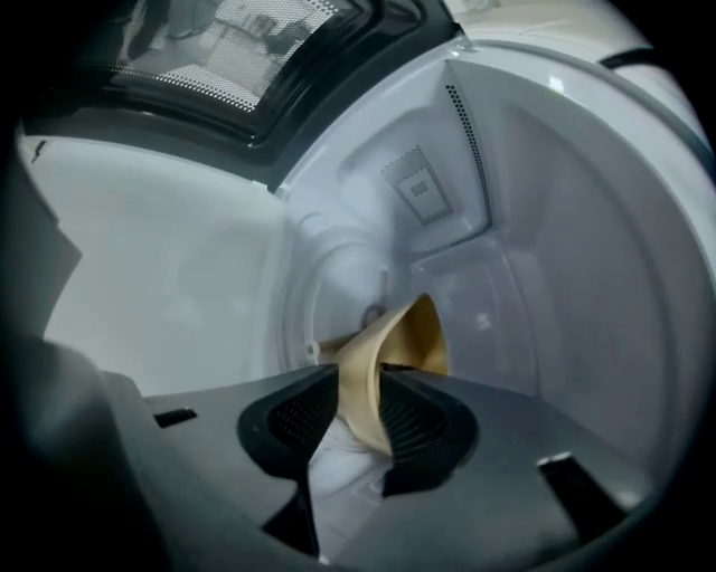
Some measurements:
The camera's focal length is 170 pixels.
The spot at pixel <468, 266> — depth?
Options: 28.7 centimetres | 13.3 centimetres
28.7 centimetres
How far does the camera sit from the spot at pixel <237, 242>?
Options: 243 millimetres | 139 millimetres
139 millimetres
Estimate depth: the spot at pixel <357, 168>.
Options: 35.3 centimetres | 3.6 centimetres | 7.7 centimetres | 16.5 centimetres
16.5 centimetres
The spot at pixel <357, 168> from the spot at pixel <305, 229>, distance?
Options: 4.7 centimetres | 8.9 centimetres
8.9 centimetres
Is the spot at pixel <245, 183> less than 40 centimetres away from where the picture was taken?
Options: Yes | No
Yes
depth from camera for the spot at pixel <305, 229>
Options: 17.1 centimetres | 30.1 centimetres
17.1 centimetres
